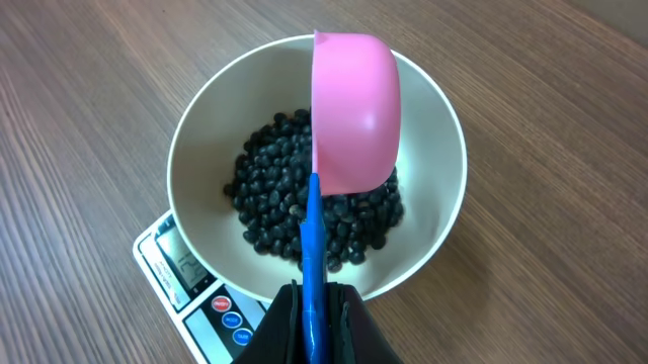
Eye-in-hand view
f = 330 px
Please tell me whether the pink scoop seen at 353,111 or the bowl seen at 192,142 is farther from the camera.
[A] the pink scoop
[B] the bowl
[B]
The spot at 333,258: less than 40 cm from camera?
[A] Yes
[B] No
[A]
Roughly how far is the pink scoop seen at 353,111 from the bowl seen at 192,142 in the actual scene?
[A] 22.0 cm
[B] 69.4 cm
[C] 39.0 cm
[D] 12.4 cm
[D]
